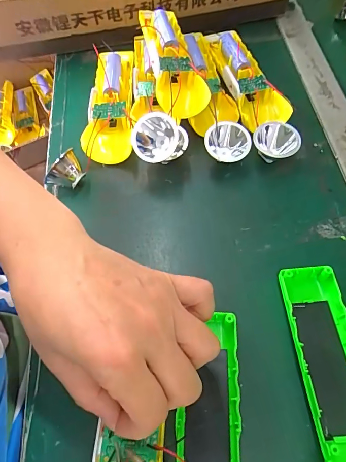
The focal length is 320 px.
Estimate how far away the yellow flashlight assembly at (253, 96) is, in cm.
35.7
